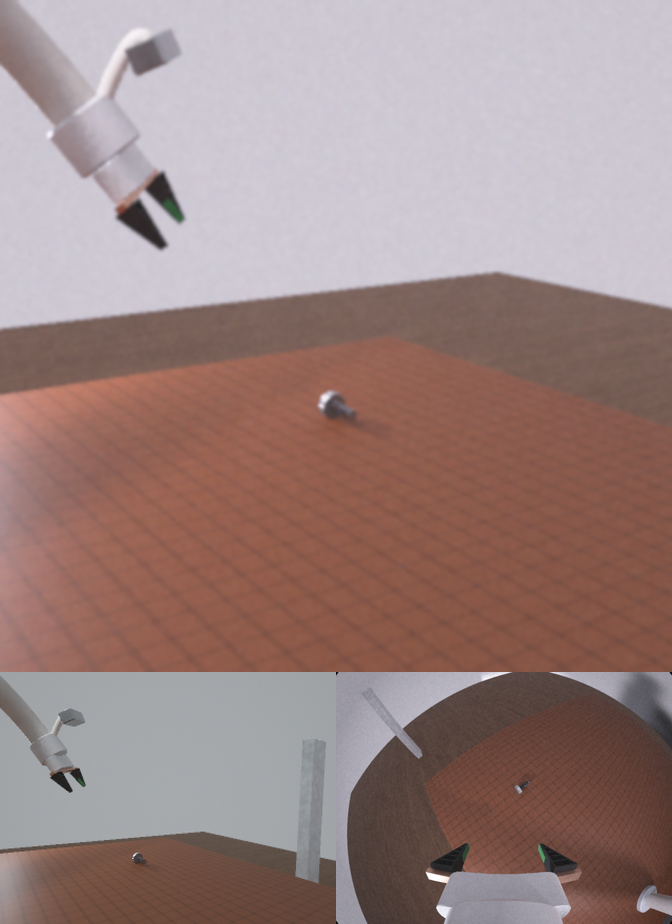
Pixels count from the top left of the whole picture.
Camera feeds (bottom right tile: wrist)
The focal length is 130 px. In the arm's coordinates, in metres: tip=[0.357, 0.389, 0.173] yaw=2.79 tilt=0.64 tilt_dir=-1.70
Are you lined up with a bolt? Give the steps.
Bolt: pixel (520, 787)
Spot straight below the gripper: (515, 848)
Gap right in the image ≈ 0.019 m
Gap up in the image ≈ 0.143 m
Image right, in the arm's axes = (cos(yaw), sin(yaw)) = (cos(2.79), sin(2.79)) = (-0.939, 0.344)
Image up, in the arm's axes = (-sin(yaw), cos(yaw)) = (-0.344, -0.939)
Move = gap right × image right + gap up × image up = 0.019 × (-0.939, 0.344) + 0.143 × (-0.344, -0.939) = (-0.067, -0.128) m
Target = tip + move = (0.357, 0.389) + (-0.067, -0.128) = (0.290, 0.261) m
Length of the move = √((-0.067)² + (-0.128)²) = 0.144 m
Lined up (within 0.02 m)? 0.144 ≥ 0.02, so no
